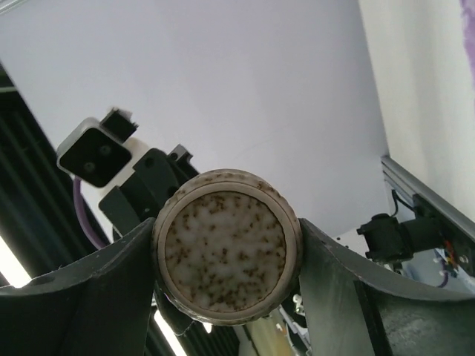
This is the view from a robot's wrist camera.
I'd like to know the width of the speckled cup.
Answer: approx. 6.4 cm
